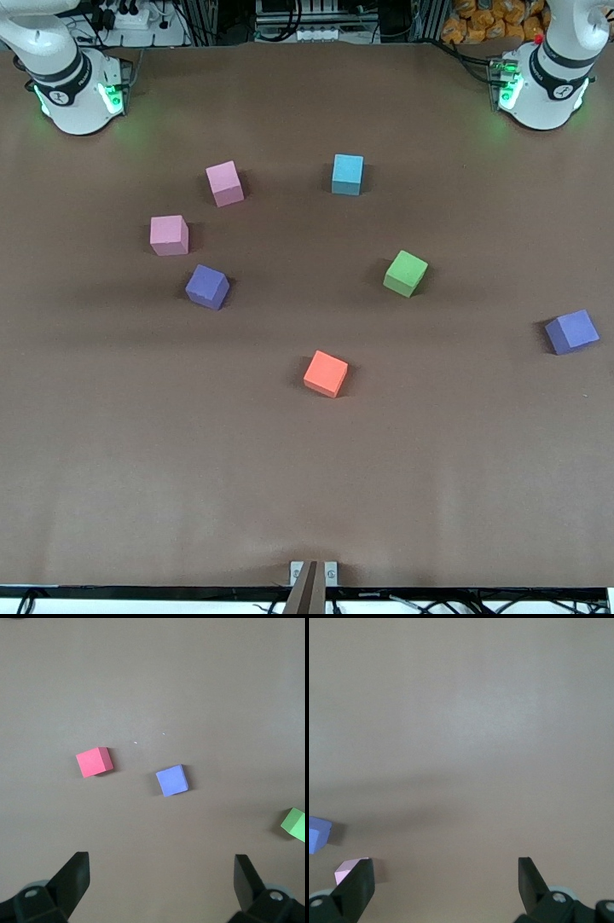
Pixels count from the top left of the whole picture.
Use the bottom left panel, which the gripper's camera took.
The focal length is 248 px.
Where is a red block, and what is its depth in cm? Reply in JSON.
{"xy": [94, 762], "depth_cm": 59.3}
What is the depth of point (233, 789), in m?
0.639
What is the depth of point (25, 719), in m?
0.657
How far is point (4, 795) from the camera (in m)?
0.682
